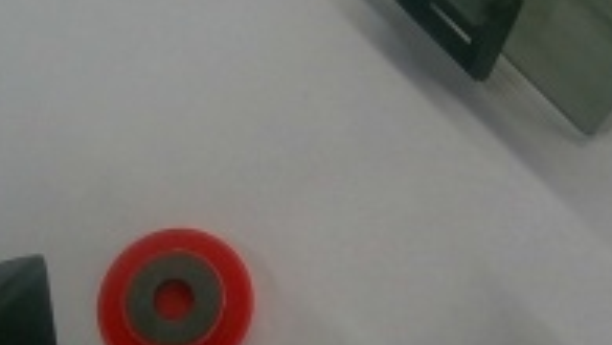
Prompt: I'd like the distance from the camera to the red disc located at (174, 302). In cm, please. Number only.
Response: 12.6

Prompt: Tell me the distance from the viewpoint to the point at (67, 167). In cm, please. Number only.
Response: 14.6

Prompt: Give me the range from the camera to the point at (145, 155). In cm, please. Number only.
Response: 14.6

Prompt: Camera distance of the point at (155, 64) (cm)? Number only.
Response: 15.5

